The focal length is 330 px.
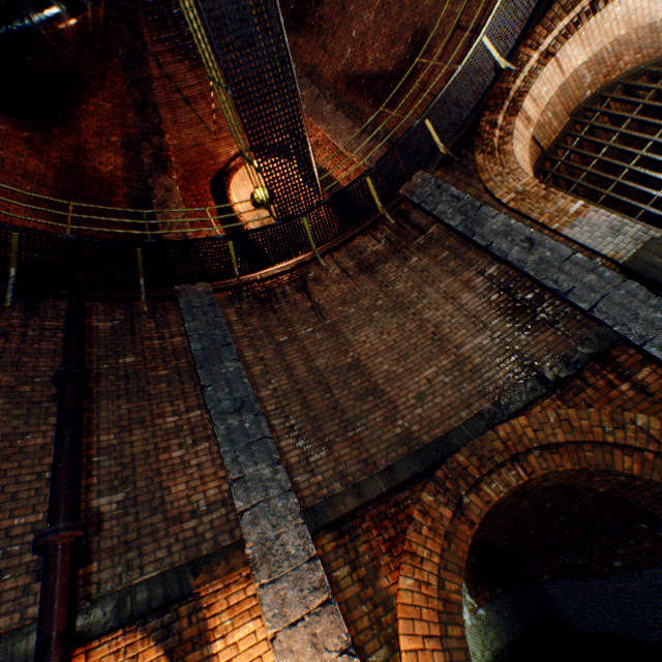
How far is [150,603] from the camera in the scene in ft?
9.96

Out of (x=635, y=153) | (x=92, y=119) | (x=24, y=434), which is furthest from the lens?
(x=92, y=119)

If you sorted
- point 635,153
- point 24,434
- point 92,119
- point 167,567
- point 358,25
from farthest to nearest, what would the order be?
1. point 358,25
2. point 92,119
3. point 635,153
4. point 24,434
5. point 167,567

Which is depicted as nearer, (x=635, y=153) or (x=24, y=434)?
(x=24, y=434)

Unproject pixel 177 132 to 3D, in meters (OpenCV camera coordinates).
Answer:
(-4.25, -5.48, 9.16)

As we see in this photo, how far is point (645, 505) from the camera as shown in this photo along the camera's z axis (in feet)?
13.7

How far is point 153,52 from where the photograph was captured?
29.6ft

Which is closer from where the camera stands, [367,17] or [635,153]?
[635,153]

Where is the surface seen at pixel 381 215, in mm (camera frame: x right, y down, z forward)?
(1157, -2661, 7637)

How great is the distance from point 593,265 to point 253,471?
5.59 metres

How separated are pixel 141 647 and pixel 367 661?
2041 millimetres

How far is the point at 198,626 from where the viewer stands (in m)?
3.08

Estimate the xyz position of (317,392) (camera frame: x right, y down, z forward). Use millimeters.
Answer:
(-222, 981, 5273)

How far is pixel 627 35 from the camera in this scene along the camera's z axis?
263 inches

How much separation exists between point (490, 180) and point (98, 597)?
322 inches

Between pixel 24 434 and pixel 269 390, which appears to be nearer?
pixel 24 434

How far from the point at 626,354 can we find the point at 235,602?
5.56 meters

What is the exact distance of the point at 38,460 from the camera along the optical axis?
3697mm

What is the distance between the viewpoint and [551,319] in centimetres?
505

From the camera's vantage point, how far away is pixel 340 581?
11.6 feet

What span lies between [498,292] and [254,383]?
14.3 feet

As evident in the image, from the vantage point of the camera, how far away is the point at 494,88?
6.84 m

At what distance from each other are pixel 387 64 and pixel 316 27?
2.43 metres
